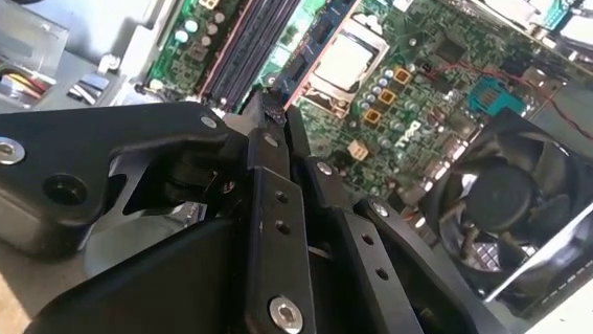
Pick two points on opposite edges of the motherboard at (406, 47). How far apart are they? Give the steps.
Real span: about 25.1 cm
Endpoints: (162, 47), (564, 47)
Span in pixels = 564 - 162 = 402 px
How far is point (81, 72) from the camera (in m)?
0.281
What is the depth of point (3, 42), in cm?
23.9
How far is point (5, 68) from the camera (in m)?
0.248
